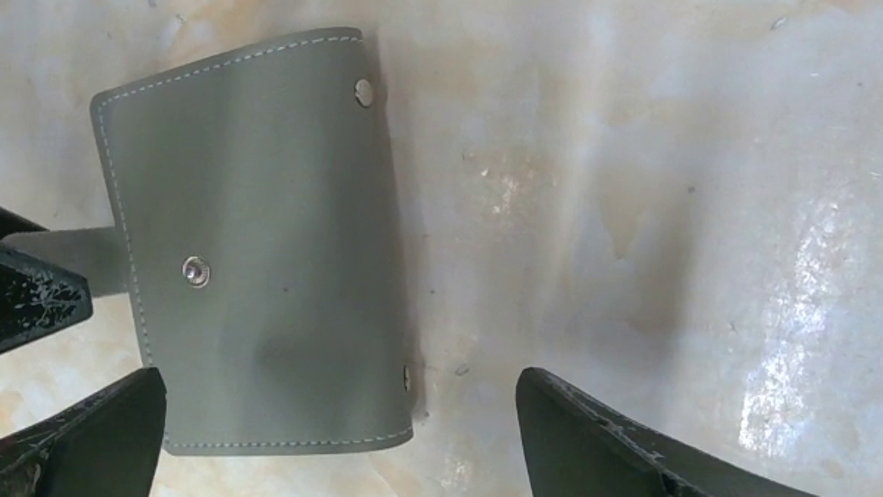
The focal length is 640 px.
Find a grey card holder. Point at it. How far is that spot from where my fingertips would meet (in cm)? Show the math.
Where the fingertips would meet: pixel (340, 381), depth: about 14.9 cm
Grey card holder: pixel (249, 185), depth: about 16.1 cm
Forward = object depth - fingertip depth = 16.1 - 14.9 = 1.2 cm
Right of the fingertips: about -2.3 cm
Down from the fingertips: about -4.8 cm
Total distance = sqrt(forward^2 + right^2 + down^2) = sqrt(1.2^2 + (-2.3)^2 + (-4.8)^2) = 5.5 cm
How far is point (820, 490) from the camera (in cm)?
14.2
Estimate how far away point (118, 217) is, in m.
0.178
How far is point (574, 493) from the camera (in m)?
0.112
